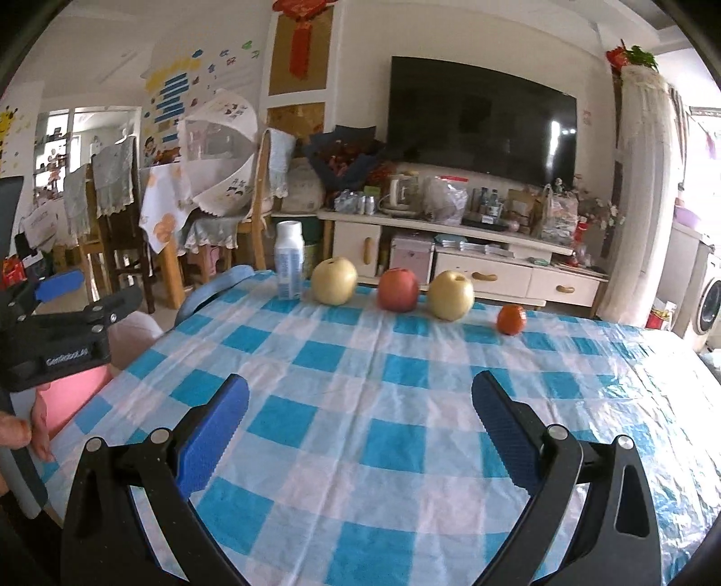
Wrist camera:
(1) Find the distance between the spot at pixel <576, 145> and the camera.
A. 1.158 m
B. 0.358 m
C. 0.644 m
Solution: A
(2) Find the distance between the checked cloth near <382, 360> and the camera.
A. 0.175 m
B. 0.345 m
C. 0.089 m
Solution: B
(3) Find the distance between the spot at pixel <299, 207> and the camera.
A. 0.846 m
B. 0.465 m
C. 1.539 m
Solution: C
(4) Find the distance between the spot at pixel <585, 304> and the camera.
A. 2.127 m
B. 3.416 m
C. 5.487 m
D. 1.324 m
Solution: D
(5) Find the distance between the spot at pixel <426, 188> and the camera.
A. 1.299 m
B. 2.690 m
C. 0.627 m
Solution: A
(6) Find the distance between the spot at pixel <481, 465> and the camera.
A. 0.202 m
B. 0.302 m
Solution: A
